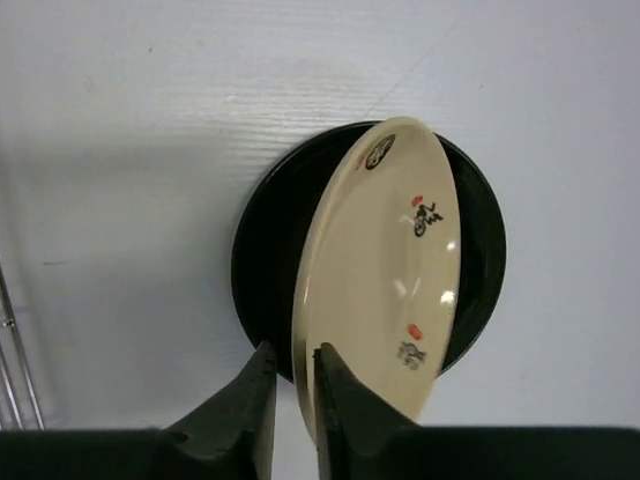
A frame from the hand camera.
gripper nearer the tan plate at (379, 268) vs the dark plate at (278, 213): tan plate
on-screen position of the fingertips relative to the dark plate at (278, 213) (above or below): below
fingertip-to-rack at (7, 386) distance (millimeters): 176
